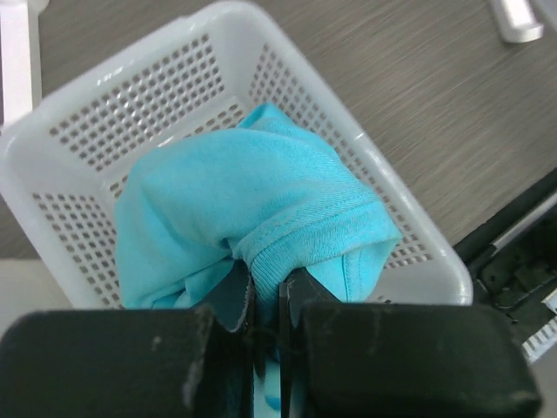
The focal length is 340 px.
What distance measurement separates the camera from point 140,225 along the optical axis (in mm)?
152

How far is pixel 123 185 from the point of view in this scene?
367 mm

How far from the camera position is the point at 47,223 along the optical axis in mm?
269

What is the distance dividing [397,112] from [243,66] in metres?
0.195

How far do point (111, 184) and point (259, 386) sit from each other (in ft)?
1.062

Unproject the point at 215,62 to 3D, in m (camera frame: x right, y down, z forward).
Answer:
(-0.064, -0.148, 0.339)

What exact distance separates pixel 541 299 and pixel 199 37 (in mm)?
459

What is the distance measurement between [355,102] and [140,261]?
0.338 m

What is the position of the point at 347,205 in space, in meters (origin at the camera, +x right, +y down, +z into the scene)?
(0.022, -0.002, 0.108)

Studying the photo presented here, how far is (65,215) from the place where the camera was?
29.5cm

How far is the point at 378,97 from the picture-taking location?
416 millimetres

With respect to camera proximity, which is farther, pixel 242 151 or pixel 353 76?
pixel 353 76

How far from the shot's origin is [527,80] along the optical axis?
1.442ft

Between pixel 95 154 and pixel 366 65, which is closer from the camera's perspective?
pixel 95 154

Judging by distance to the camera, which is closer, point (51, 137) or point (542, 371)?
point (51, 137)

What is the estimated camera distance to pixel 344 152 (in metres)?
0.311

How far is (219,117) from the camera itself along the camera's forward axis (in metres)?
0.390

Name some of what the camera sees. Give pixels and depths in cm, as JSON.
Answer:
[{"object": "t-shirt", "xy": [252, 192], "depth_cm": 12.9}, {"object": "white basket", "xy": [370, 170], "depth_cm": 29.7}]
